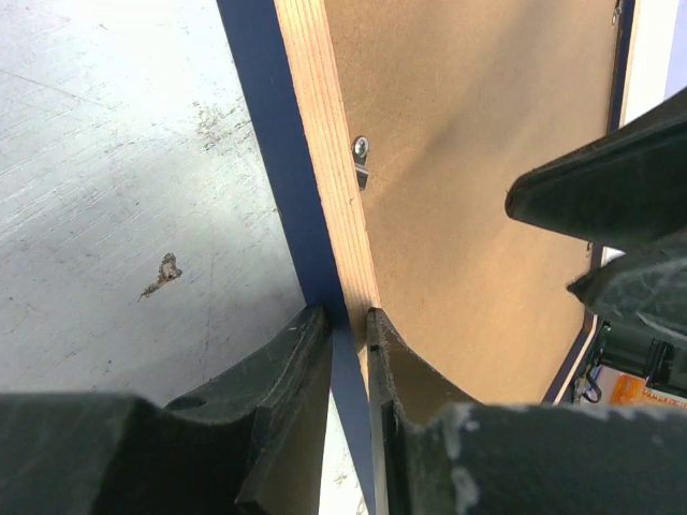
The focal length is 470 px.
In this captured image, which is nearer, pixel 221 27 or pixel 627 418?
pixel 627 418

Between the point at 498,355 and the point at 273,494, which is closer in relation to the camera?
the point at 273,494

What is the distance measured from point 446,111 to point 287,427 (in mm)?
139

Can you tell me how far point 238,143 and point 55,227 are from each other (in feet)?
0.156

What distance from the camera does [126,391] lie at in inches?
4.44

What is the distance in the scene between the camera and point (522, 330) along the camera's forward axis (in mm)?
312

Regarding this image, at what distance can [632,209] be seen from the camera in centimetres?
15.2

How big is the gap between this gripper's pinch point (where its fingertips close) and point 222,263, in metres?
0.044

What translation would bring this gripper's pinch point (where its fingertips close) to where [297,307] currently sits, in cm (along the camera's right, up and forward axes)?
(-1.5, 0.3, 0.3)

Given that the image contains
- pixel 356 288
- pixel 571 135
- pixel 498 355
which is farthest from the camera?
pixel 571 135

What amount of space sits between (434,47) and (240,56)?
0.078 metres

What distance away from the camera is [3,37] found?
8.1 centimetres

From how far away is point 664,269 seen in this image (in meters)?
0.102

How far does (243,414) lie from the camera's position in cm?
6.3

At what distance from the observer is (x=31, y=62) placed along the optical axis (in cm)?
8.5

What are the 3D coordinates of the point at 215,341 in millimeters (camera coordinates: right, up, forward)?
(-36, -23, 130)

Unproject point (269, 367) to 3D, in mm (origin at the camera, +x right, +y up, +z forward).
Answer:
(-15, -22, 93)

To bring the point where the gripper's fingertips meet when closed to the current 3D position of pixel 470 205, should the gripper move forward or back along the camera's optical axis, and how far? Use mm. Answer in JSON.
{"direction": "forward", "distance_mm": 64}

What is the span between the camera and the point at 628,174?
0.476 ft

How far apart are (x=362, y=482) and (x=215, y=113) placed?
0.556ft

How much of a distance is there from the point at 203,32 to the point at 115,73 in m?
0.023

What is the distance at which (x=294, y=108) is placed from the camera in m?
0.114

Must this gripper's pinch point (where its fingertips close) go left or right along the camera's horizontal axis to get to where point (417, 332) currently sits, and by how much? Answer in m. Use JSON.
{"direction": "right", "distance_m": 0.031}

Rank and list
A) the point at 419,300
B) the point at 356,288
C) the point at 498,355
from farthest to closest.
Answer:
the point at 498,355 > the point at 419,300 > the point at 356,288

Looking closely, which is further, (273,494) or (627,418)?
(273,494)

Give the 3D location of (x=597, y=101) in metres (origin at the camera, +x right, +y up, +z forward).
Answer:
(0.190, 0.117, 0.340)
